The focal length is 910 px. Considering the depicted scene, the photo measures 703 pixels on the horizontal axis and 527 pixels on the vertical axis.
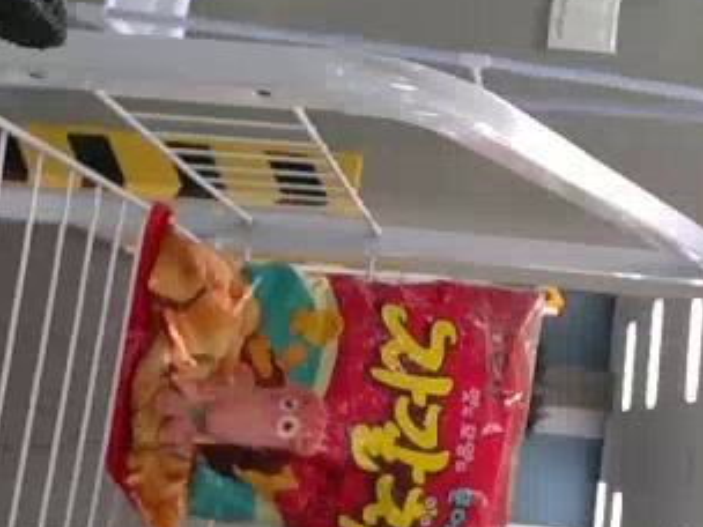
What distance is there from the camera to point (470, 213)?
5.145ft

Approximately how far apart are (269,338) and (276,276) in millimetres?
34

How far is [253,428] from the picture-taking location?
436mm

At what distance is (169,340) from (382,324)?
10.4cm

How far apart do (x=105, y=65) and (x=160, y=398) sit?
0.192m

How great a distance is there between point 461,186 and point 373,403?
3.829 feet

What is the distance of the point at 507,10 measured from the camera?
5.302ft

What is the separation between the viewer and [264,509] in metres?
0.455

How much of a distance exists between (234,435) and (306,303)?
0.074 meters

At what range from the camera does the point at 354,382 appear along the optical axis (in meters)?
0.447

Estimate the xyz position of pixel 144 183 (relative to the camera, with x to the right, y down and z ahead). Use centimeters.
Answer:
(-36.2, -14.0, 165.3)

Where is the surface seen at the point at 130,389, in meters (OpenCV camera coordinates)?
(-0.105, 0.061, 0.445)

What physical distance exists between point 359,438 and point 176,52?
0.714 ft

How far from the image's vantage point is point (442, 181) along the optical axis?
158.8cm

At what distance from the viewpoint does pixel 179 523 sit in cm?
45.1

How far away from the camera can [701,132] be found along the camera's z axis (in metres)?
1.500

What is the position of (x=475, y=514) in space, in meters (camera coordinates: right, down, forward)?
(0.063, 0.127, 0.452)

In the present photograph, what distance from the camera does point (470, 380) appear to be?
46.4 centimetres
